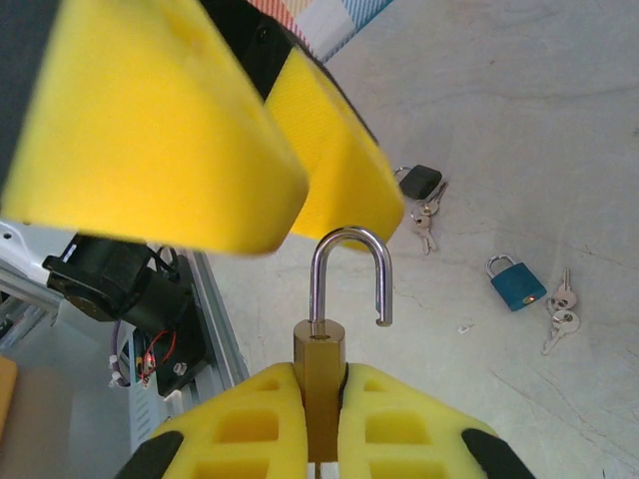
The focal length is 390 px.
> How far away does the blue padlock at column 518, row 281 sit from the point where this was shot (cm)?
25.2 centimeters.
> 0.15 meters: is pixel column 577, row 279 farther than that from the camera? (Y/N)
Y.
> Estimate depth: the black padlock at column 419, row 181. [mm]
352 millimeters.
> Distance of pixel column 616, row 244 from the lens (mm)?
242 millimeters.
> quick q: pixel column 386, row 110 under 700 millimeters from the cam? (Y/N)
Y.
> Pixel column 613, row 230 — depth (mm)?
248 millimeters.
